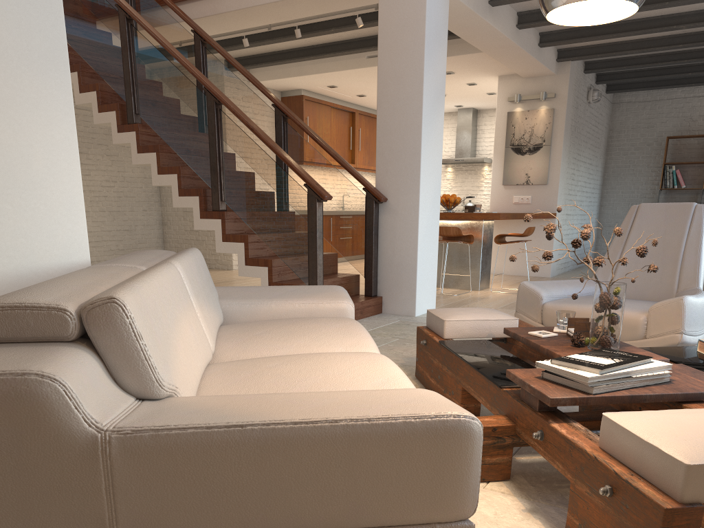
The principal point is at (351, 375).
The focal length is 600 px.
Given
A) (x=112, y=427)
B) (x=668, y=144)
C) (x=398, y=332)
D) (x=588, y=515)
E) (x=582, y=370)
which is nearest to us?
(x=112, y=427)

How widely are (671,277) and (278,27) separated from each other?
203 inches

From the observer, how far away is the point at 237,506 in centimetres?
124

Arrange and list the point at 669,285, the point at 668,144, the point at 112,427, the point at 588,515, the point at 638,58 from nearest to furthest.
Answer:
the point at 112,427 → the point at 588,515 → the point at 669,285 → the point at 638,58 → the point at 668,144

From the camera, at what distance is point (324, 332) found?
2567 millimetres

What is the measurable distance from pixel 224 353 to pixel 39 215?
919 millimetres

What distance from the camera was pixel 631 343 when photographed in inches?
127

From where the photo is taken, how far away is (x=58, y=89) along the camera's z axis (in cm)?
238

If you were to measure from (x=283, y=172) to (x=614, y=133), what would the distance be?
8607 millimetres

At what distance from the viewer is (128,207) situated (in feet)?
31.2

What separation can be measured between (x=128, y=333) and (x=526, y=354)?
218 cm

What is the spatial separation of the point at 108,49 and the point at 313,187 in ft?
8.55

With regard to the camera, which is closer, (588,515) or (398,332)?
(588,515)

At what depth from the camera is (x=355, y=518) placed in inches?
50.6

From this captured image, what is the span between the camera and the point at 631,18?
22.2 feet

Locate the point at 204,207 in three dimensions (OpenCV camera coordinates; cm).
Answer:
(-129, -147, 524)

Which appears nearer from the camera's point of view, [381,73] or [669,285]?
[669,285]

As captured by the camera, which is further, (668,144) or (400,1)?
(668,144)

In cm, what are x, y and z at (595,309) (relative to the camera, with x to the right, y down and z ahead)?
(99, -27, 242)

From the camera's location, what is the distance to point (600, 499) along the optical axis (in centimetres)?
158

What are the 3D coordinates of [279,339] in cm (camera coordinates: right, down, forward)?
(-30, -15, 248)

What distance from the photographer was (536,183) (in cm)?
863

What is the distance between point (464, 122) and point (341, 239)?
23.3ft
